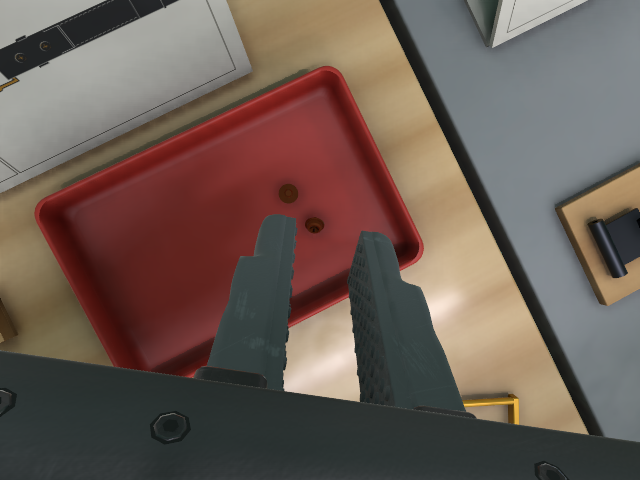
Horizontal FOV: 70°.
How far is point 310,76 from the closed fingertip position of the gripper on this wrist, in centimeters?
13.3

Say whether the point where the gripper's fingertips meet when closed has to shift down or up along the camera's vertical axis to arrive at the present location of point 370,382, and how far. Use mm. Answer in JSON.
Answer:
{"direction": "down", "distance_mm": 29}

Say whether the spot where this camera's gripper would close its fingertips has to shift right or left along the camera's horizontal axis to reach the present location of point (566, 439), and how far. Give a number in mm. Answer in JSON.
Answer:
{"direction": "right", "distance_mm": 36}

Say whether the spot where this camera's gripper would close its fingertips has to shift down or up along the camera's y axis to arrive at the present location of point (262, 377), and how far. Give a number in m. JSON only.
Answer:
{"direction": "down", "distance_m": 0.021}

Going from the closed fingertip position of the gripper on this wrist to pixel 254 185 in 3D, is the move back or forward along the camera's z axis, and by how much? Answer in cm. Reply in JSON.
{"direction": "forward", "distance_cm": 11.9}

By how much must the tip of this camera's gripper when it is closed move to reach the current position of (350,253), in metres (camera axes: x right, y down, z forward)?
(0.018, 0.005, 0.125)

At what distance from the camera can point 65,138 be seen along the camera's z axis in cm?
24.9

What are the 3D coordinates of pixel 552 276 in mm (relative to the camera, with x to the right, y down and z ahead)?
(149, 23, 293)

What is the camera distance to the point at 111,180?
0.26m

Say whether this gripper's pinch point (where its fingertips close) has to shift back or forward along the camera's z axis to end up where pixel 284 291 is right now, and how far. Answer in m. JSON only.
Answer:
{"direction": "back", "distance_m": 0.043}

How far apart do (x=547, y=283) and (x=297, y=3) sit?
23.4cm

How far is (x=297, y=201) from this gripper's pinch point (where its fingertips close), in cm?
12.5

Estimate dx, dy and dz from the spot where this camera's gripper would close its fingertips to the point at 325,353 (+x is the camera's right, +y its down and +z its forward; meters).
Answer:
(0.002, 0.067, 0.130)

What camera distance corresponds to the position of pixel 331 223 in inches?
10.89

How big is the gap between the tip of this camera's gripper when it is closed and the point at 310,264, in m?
0.12

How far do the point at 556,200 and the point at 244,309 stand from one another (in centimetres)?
25.9

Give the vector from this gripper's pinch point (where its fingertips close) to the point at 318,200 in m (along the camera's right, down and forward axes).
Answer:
(-0.002, -0.027, 0.123)

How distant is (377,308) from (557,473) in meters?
0.06

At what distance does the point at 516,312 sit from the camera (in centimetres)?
29.2

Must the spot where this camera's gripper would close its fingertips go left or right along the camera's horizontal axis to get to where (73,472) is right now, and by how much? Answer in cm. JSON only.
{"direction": "left", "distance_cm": 2.7}
